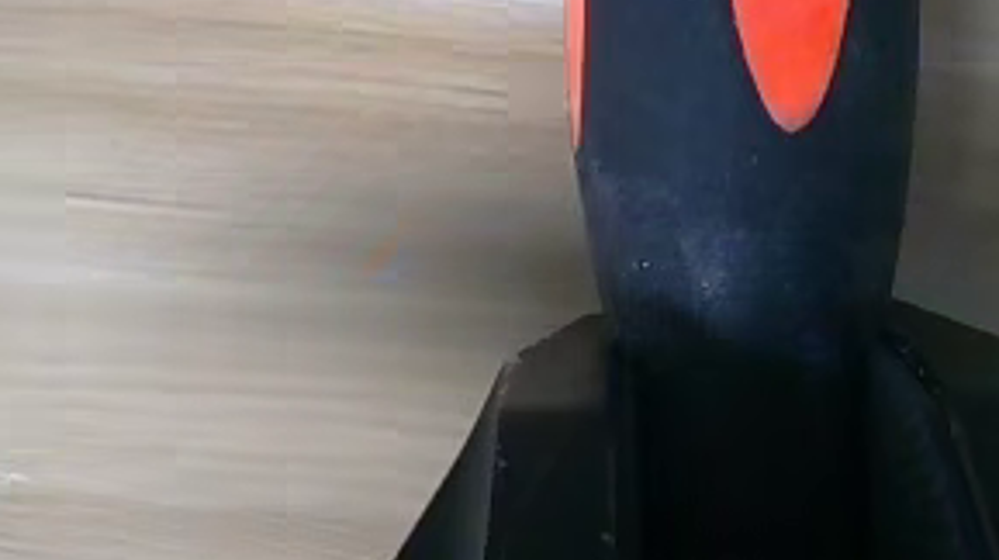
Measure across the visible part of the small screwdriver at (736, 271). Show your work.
Physical size ≈ 1.9 cm
Opposite edges: (596, 271), (890, 271)
Apparent size = 890 - 596 = 294 px
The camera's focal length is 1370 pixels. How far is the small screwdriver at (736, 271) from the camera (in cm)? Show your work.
Distance = focal length × physical size / apparent size = 1370 × 1.9 / 294 = 8.9 cm
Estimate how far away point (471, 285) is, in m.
0.114
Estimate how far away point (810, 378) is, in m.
0.086
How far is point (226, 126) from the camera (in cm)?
11.5
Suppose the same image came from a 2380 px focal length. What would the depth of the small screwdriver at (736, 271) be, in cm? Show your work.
Distance = focal length × physical size / apparent size = 2380 × 1.9 / 294 = 15.4 cm
